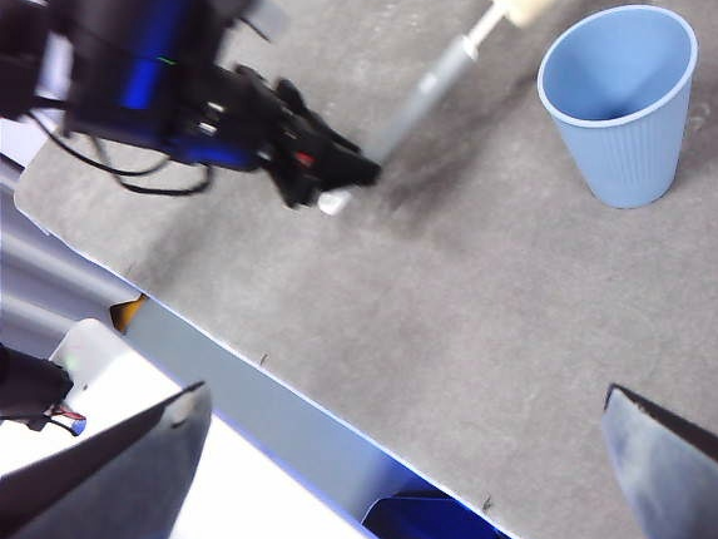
### Forward distance along the approach axis, fingertips to the blue ribbed cup at 614,77, in m?
About 0.256 m.

### In the photo, does the blue ribbed cup at 614,77 appear to the left of the hand? Yes or no?
No.

### Compute the up-down displacement of the blue ribbed cup at 614,77 from the gripper's pointing axis in the gripper's frame. Measure in m.
Up: 0.067 m.

